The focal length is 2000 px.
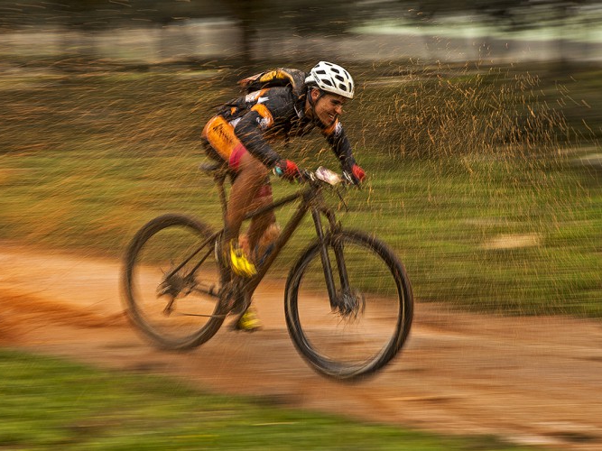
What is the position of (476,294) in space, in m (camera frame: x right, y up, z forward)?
(1.39, -0.55, 15.79)

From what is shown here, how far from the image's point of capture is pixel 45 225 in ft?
71.1

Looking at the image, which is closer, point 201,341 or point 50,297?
point 201,341

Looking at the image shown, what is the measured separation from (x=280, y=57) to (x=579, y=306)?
12.9m

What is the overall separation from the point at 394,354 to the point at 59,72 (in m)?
23.0

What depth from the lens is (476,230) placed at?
778 inches

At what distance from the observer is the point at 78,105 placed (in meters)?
32.9

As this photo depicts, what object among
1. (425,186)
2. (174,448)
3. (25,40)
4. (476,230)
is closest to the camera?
(174,448)

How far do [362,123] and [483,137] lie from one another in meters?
2.90

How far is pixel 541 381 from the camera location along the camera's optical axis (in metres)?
11.5

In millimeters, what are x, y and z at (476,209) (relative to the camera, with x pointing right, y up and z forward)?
(1891, 170, 21440)

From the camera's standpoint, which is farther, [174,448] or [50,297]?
[50,297]

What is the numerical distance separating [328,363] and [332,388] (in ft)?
0.64

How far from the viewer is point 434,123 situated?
86.2 ft

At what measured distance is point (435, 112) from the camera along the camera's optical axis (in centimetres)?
2611

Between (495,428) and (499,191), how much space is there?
1333 centimetres

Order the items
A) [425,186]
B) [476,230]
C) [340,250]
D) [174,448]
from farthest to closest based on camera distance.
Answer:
1. [425,186]
2. [476,230]
3. [340,250]
4. [174,448]

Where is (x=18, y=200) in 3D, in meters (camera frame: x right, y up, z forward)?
(-3.34, 0.29, 23.57)

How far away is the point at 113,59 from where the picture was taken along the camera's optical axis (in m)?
31.7

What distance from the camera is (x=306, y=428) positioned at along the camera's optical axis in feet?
31.8

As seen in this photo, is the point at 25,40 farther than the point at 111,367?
Yes

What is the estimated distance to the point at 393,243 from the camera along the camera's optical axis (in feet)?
62.6

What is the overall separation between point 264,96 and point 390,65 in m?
15.7
